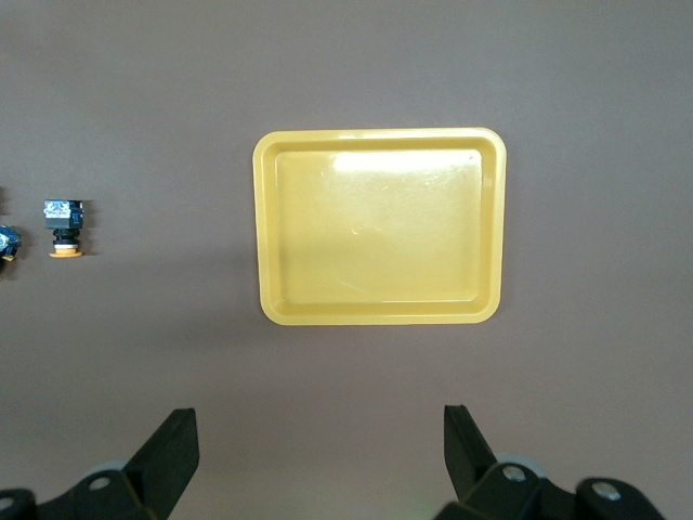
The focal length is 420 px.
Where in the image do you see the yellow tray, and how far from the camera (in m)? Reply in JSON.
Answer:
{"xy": [379, 233], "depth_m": 0.592}

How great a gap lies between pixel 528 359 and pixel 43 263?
730 millimetres

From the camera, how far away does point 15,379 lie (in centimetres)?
64.6

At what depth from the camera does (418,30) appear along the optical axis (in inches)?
21.41

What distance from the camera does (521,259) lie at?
1.941 ft

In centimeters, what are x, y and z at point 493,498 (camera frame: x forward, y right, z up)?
(9.5, 3.3, -5.4)

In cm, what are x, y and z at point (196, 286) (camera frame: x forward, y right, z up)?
(61.2, -22.3, -3.6)

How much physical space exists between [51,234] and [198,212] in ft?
0.732

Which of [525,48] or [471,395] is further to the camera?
[471,395]

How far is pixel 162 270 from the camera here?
60.9 cm

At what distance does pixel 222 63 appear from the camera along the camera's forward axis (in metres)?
0.558

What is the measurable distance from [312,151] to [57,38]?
0.372m

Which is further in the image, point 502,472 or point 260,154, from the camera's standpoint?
point 260,154

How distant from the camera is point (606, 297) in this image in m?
0.597

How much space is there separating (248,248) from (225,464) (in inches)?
13.74

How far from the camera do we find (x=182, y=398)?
0.643 m

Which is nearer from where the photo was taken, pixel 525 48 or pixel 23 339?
pixel 525 48

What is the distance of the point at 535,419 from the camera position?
63.2 centimetres
